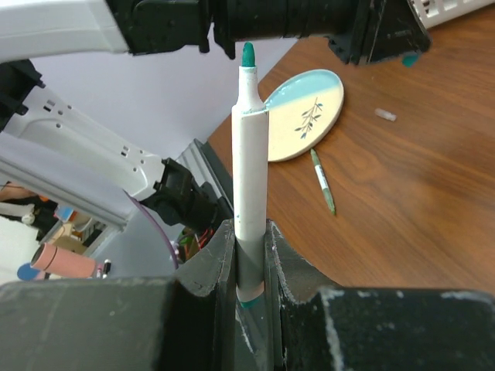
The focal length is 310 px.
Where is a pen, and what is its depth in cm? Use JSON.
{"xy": [249, 178], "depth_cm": 10.9}
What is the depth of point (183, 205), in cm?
49.1
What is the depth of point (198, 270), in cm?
8.7
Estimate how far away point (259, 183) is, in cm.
11.1
